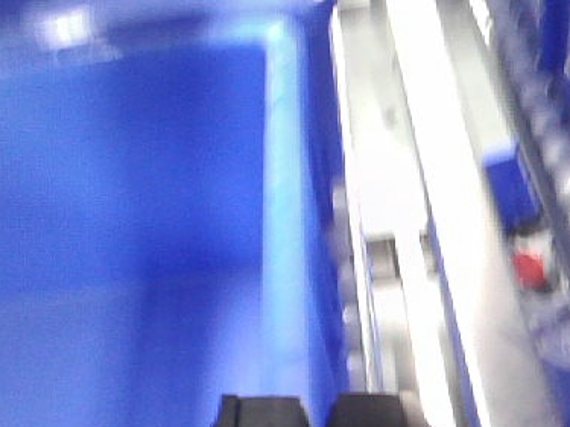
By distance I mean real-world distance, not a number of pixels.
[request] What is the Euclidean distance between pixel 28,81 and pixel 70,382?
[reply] 174 millimeters
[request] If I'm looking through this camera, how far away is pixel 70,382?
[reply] 443 millimeters
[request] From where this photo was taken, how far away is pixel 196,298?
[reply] 473 millimeters
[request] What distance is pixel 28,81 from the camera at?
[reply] 406 millimeters
